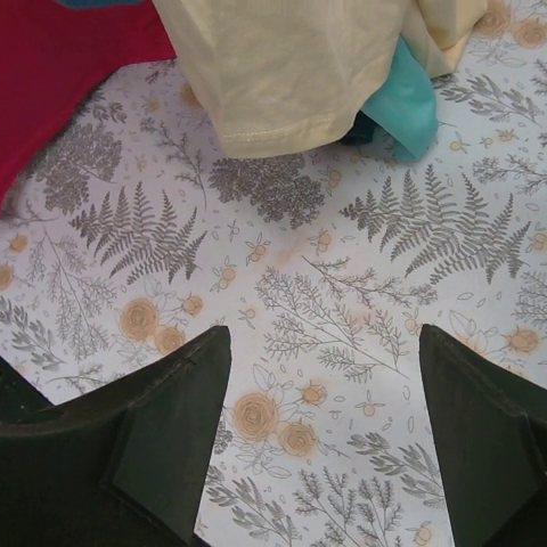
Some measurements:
**Question:** what sideways move puts the gripper in line with the floral cloth at pixel (535, 238)? No need to be exact.
**Answer:** Roughly 7 inches to the right for the floral cloth at pixel (535, 238).

**Question:** How far in the gripper's pointing direction does the floral cloth at pixel (535, 238) lie beyond the fingertips? No need to be exact.
**Answer:** 7 inches along the approach axis.

